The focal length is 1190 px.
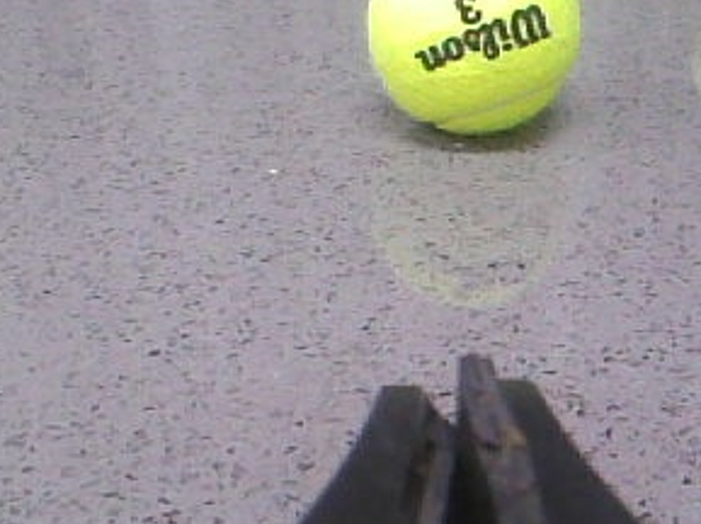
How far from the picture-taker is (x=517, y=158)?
36.0 centimetres

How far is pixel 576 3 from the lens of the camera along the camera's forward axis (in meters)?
0.357

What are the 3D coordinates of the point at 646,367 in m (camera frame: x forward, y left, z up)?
(0.260, -0.065, -0.023)

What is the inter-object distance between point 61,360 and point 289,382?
0.169 ft

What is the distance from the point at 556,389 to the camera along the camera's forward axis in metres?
0.254

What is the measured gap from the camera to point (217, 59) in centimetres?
44.8

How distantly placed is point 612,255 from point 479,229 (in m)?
0.037

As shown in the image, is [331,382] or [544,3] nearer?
[331,382]

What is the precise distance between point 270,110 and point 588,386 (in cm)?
18.2

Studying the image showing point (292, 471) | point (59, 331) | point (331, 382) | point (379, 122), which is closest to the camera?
point (292, 471)

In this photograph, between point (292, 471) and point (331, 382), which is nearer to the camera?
point (292, 471)

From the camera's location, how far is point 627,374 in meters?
0.258

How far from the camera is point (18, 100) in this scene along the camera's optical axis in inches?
16.21

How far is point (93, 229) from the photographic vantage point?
32.6cm

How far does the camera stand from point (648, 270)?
299mm

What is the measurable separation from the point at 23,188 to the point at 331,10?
0.192 m

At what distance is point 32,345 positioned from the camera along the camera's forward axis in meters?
0.276

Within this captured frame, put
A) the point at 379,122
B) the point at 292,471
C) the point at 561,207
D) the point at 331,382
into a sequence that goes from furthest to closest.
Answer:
1. the point at 379,122
2. the point at 561,207
3. the point at 331,382
4. the point at 292,471

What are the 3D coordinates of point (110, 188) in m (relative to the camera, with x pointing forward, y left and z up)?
(0.349, 0.068, 0.021)

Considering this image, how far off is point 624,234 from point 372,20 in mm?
104

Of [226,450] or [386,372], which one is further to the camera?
[386,372]

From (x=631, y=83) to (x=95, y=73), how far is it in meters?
0.192

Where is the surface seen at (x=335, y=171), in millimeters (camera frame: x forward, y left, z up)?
(355, 4, 27)
